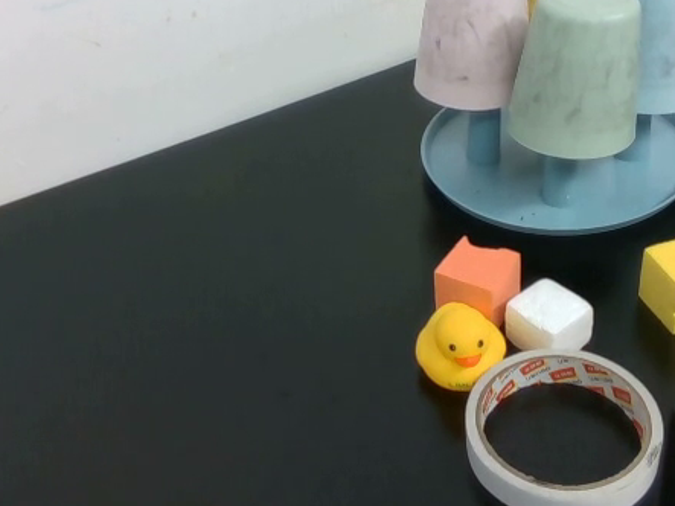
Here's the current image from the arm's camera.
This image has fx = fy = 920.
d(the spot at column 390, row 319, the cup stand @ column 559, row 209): 14.9 cm
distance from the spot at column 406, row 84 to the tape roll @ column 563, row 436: 38.7 cm
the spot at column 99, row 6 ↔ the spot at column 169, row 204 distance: 14.5 cm
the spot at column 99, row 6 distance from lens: 65.0 cm
